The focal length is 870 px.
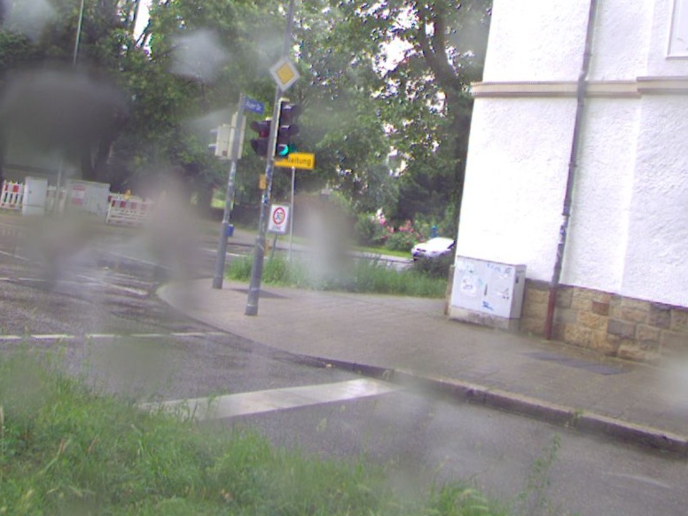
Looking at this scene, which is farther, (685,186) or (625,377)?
(685,186)

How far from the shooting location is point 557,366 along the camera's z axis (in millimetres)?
11410

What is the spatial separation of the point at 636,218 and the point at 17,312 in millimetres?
8553

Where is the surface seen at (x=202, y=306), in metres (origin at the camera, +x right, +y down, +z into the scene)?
(-2.21, 0.72, 13.52)

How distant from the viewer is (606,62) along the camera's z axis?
1363 centimetres

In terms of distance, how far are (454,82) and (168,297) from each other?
1267 centimetres

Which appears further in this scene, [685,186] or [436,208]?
[436,208]

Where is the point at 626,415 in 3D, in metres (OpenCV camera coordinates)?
(2.73, 1.46, 8.96)

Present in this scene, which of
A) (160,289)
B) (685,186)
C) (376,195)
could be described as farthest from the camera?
(376,195)

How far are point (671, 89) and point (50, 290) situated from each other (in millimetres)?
9287

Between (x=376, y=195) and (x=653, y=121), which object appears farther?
(x=376, y=195)

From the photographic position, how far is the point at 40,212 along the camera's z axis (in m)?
31.2

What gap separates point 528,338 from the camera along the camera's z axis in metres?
13.9

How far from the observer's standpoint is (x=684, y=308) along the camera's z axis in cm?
1236

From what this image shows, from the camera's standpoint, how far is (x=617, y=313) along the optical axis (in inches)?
509

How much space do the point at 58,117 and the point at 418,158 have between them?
16927mm

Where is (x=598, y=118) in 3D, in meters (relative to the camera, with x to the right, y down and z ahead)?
(3.86, -2.07, 13.66)

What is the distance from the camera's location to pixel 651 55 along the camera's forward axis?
42.3 feet

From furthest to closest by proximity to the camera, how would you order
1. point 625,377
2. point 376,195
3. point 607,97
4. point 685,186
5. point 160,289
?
point 376,195
point 160,289
point 607,97
point 685,186
point 625,377

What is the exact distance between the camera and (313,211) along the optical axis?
2152 inches

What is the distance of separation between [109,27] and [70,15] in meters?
4.69

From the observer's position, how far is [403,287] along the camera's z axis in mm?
19793

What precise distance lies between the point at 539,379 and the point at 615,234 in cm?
404
